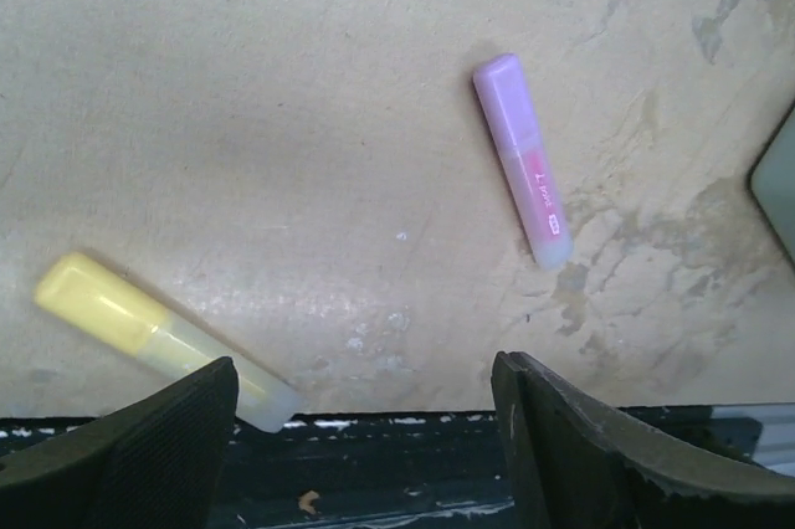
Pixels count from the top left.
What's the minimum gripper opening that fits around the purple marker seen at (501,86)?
2.1 cm

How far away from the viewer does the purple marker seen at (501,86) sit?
24.3 cm

